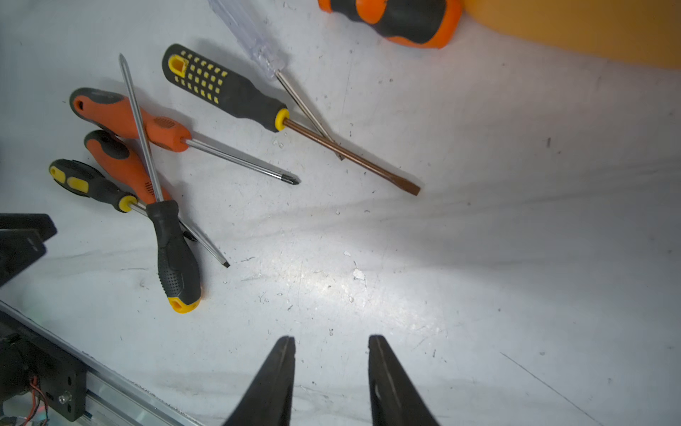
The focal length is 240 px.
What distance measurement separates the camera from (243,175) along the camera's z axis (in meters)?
0.185

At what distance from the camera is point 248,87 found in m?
0.156

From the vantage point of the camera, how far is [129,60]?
8.07 inches

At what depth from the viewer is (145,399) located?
250mm

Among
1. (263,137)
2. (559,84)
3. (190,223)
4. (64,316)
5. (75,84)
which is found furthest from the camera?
(64,316)

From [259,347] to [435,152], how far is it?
19.3 centimetres

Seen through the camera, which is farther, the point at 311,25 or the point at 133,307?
the point at 133,307

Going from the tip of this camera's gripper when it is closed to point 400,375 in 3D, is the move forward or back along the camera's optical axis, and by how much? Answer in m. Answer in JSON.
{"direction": "back", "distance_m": 0.024}

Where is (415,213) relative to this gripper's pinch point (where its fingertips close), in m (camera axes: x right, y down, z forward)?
(0.053, -0.050, 0.056)

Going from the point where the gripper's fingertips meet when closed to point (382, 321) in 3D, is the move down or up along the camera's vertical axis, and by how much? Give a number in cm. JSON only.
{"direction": "down", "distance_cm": 1.9}

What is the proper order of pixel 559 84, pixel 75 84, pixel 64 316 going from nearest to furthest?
pixel 559 84 < pixel 75 84 < pixel 64 316

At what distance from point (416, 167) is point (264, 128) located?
110 millimetres

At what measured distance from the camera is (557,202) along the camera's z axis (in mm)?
130

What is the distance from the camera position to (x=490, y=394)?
150mm

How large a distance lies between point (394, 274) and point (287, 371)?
99mm

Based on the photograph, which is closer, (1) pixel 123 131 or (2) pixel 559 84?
(2) pixel 559 84

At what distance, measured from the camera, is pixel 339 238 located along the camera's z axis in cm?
16.8

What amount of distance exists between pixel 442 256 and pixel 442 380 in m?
0.079

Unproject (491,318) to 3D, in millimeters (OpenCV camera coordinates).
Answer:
(98, 60, 145)

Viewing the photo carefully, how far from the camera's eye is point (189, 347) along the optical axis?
22.3 centimetres

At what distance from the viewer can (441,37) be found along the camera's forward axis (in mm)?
122

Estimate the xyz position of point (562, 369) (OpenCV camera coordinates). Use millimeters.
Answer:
(135, 84, 138)

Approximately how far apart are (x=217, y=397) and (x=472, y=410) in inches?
8.28

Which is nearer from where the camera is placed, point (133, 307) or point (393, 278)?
point (393, 278)

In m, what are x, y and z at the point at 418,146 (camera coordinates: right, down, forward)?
(0.054, -0.038, 0.146)

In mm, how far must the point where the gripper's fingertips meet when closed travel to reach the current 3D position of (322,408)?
131

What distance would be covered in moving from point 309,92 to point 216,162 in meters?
0.090
